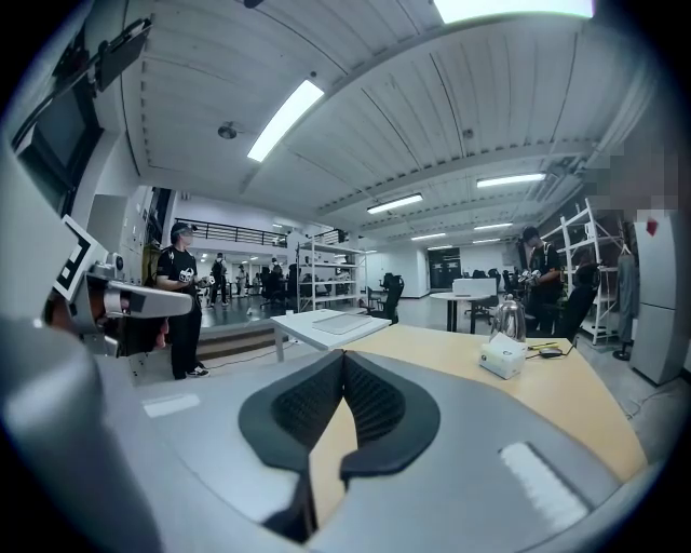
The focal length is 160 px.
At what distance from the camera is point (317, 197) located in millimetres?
3351

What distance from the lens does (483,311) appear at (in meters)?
3.085

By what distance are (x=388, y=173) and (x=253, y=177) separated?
2239 mm

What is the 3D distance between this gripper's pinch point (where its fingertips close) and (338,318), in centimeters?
112.6

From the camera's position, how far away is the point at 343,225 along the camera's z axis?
4736mm

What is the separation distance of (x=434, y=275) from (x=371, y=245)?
2.446 metres

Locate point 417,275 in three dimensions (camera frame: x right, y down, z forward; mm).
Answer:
(2311, 199, 5047)

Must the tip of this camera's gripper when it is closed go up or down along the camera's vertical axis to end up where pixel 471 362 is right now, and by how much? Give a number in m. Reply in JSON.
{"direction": "down", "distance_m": 0.286}

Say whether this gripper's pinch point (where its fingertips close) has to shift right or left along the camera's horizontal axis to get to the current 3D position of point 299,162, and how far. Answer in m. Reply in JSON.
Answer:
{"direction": "left", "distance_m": 0.716}

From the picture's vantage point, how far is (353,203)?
330.9 centimetres

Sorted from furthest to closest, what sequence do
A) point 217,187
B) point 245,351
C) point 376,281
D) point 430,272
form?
point 376,281
point 430,272
point 217,187
point 245,351

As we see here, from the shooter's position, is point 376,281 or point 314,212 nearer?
point 314,212

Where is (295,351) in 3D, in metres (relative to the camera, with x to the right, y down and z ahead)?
(-0.776, 1.248, 2.277)

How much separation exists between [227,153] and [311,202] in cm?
206.5

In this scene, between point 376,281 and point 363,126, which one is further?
point 376,281

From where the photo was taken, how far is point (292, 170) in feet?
7.842

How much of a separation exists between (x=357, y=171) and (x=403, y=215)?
7.782ft

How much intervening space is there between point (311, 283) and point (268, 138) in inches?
102.94

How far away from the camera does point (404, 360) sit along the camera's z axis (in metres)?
0.568

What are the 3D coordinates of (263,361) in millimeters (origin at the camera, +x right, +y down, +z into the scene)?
(-1064, 1185, 1820)

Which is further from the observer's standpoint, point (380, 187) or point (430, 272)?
point (430, 272)

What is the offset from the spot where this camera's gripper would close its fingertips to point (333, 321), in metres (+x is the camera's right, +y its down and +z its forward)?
(-0.085, 0.307, 1.001)

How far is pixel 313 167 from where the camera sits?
2386 mm

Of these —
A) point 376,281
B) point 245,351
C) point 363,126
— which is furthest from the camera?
point 376,281

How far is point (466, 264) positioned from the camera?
4.581 meters

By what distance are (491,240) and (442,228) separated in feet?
5.403

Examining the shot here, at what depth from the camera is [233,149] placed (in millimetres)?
1697
